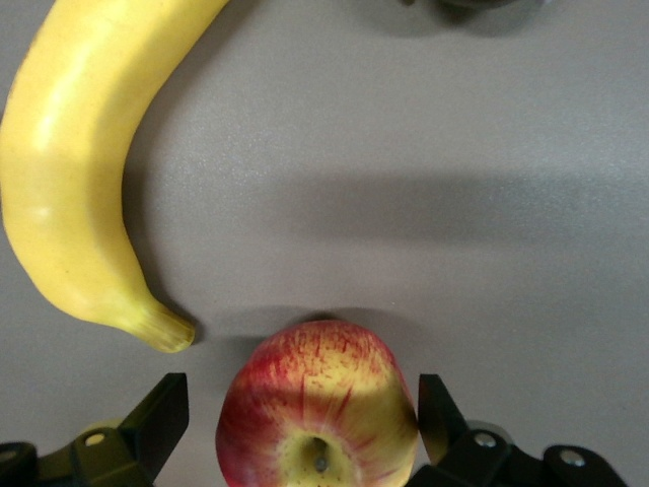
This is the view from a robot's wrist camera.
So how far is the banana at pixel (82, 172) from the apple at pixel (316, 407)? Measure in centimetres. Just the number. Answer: 12.1
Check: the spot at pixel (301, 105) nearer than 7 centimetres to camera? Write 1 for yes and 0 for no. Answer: 0
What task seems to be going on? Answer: The gripper seems to be picking up or placing a piece of fruit.
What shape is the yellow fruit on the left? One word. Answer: Curved
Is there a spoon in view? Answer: No, there isn't.
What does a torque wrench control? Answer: How tightly a bolt is turned
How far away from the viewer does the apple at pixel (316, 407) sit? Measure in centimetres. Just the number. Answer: 12.3
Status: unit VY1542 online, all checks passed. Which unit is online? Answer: Unit VY1542
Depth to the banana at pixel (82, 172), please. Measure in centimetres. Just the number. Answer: 14.7
